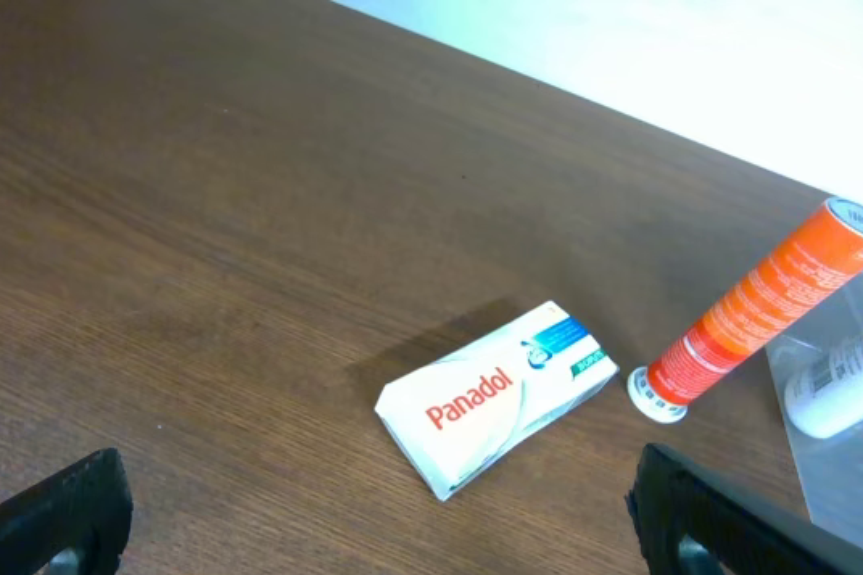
1. Could a parallel gripper set to 30 mm close around the white-and-blue Panadol carton?
[a] Yes
[b] No
[b] No
